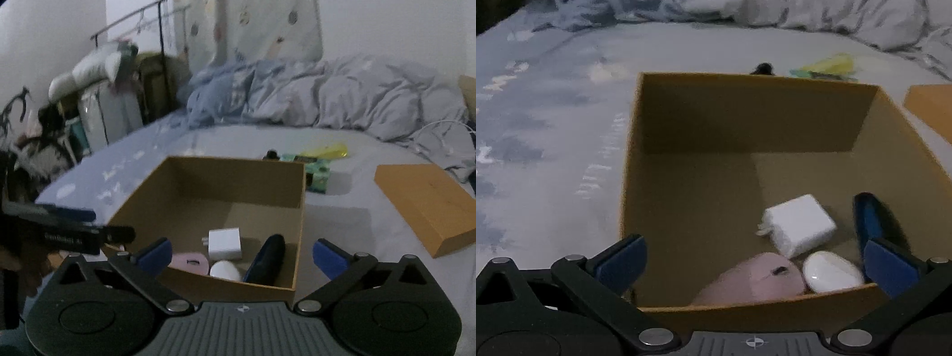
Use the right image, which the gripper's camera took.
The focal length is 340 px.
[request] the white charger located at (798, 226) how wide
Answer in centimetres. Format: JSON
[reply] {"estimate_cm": 6.6}
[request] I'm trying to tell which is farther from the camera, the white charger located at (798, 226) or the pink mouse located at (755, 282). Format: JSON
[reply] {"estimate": "white charger"}
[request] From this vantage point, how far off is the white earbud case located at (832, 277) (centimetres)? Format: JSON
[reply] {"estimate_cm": 30.9}
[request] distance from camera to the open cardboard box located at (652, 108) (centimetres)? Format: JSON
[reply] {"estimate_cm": 37.6}
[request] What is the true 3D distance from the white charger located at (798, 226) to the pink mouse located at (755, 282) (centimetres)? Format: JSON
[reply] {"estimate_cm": 8.4}
